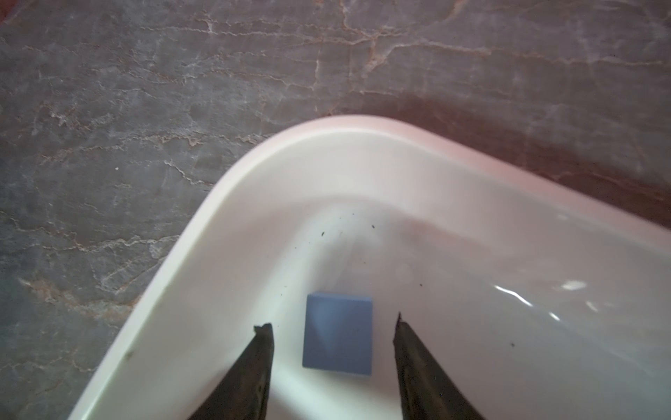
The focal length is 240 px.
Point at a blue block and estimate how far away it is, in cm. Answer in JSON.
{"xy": [339, 315], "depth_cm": 10.4}
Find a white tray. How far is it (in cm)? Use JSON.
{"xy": [525, 277], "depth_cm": 10.0}
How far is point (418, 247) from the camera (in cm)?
11.8
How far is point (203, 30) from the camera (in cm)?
18.9
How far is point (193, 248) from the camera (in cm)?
7.1
